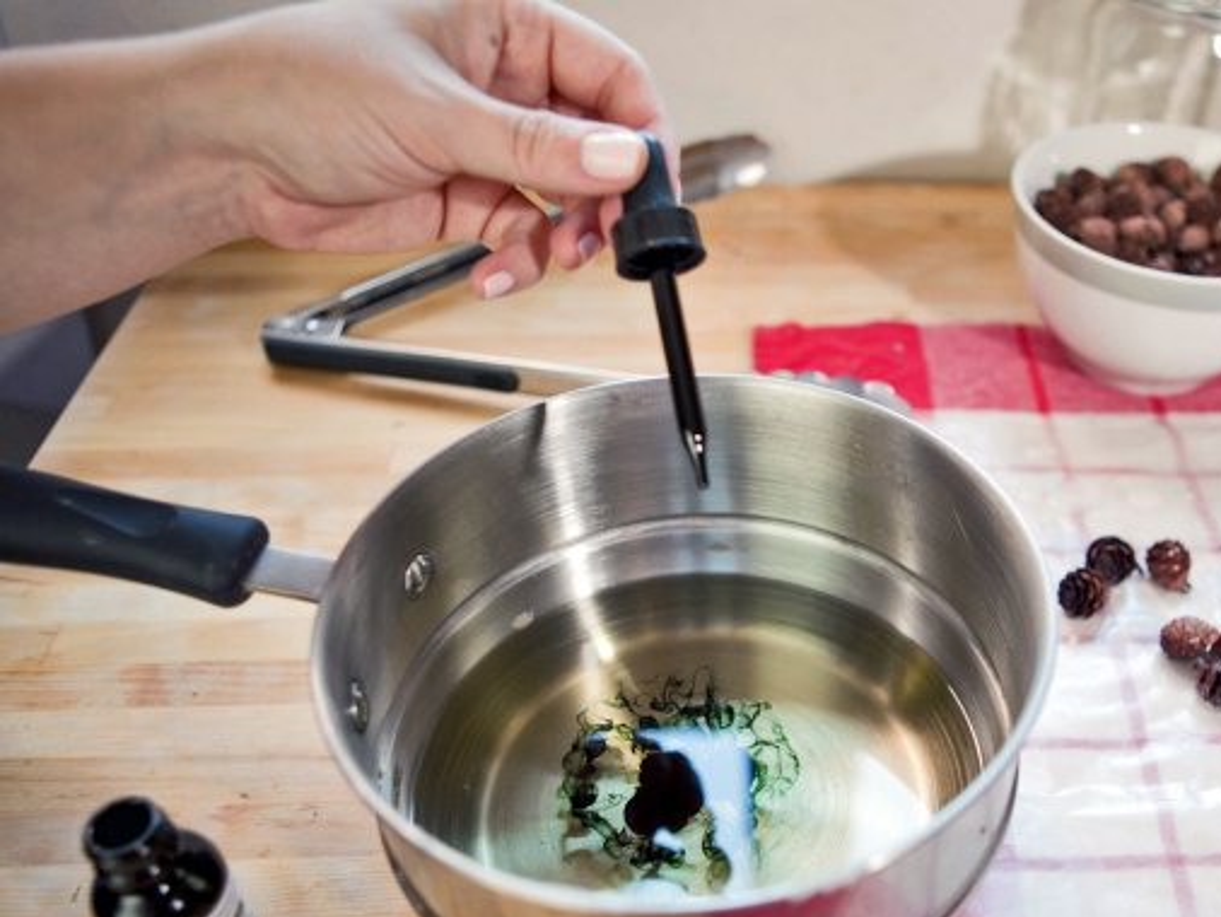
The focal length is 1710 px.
Distance between the metal tongs at (447, 266) and the black handle grip at (387, 360) please
Tell me briefly. Answer: That's roughly 69 mm.
Distance between the bottle black cap at (655, 225) and the white ceramic bowl at (1152, 300) please
Tell me briefly. Answer: That's roughly 256 mm.
Would you say the white ceramic bowl or the bottle black cap at (655, 225) is farther from the camera? Tell me briefly. Answer: The white ceramic bowl is further away.
Estimate the bottle black cap at (655, 225)'s real width, not how big it looks in the image. Tell me briefly. Answer: I'd estimate 26 mm.
Estimate the actual length of the black handle grip at (387, 360). Tell me briefly. Answer: Probably 110 mm.
